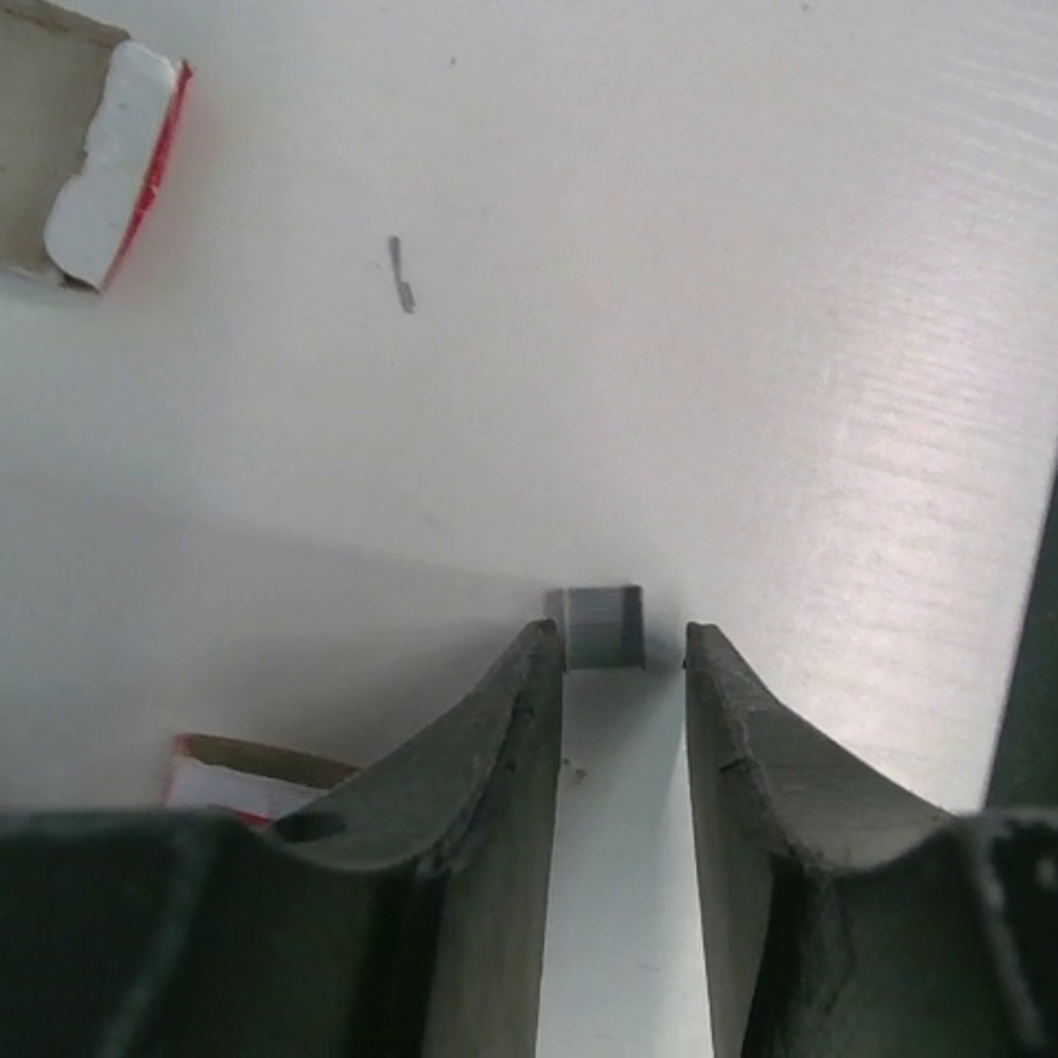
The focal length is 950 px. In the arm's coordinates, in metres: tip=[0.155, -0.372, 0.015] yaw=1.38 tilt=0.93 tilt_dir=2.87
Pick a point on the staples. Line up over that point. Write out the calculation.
Staples: pixel (602, 624)
Spot straight below the gripper: (619, 644)
Gap right in the image ≈ -0.003 m
Gap up in the image ≈ 0.004 m
Image right, in the arm's axes = (cos(yaw), sin(yaw)) = (cos(1.38), sin(1.38)) = (0.190, 0.982)
Image up, in the arm's axes = (-sin(yaw), cos(yaw)) = (-0.982, 0.190)
Move = gap right × image right + gap up × image up = -0.003 × (0.190, 0.982) + 0.004 × (-0.982, 0.190) = (-0.004, -0.002) m
Goal = tip + move = (0.155, -0.372) + (-0.004, -0.002) = (0.151, -0.374) m
Length of the move = √((-0.004)² + (-0.002)²) = 0.004 m
Lined up to begin with (within 0.02 m)? 0.004 < 0.02, so yes
